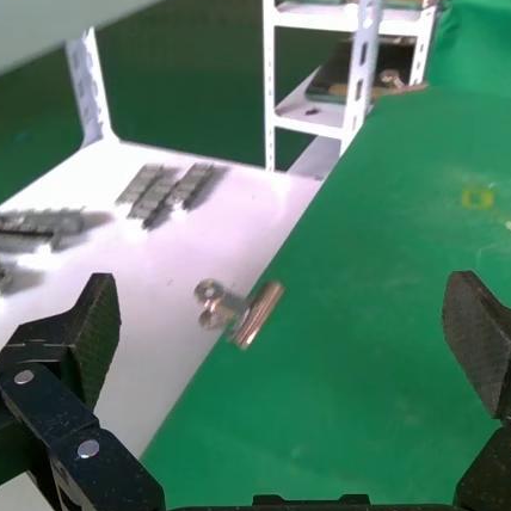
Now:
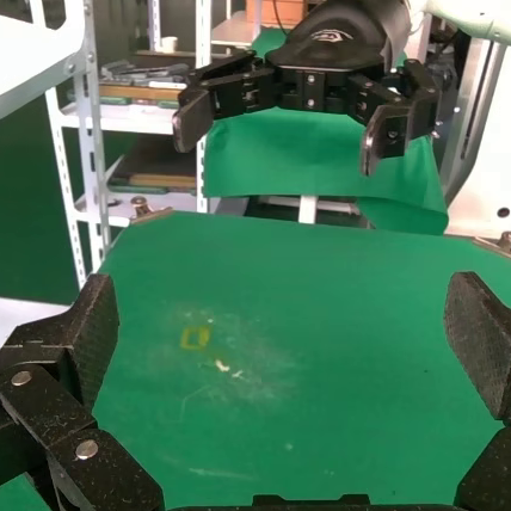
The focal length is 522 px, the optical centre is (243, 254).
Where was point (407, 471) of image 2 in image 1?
out of view
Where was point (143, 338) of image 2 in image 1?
[419, 193]
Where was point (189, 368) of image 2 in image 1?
[476, 224]
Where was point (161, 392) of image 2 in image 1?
[450, 241]
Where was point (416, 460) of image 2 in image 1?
out of view
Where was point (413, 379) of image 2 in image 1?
out of view
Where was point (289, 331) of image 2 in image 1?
out of view
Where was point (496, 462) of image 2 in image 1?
on the gripper
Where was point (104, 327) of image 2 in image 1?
on the gripper
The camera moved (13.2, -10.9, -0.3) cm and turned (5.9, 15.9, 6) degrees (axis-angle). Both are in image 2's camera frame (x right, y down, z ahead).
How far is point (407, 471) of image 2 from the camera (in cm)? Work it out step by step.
Same point in image 1: out of view, so can't triangulate
Depth by eye ≈ 45.2 cm
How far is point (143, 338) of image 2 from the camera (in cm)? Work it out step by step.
Same point in image 1: (419, 193)
Lens distortion: small
Without the rotation = (419, 193) rotated by (-5.9, -15.9, -6) degrees = (263, 239)
Shift in x = 263 − 143 = 120 px
Pixels from centre = 263 − 243 = 20 px
Depth = (focal length × move right − pixels from centre × move ahead) / shift = (522 × 13.2 − 20 × (-0.3)) / 120 = (6890.4 − (-6)) / 120 = 6896.4 / 120 = 57.5 cm
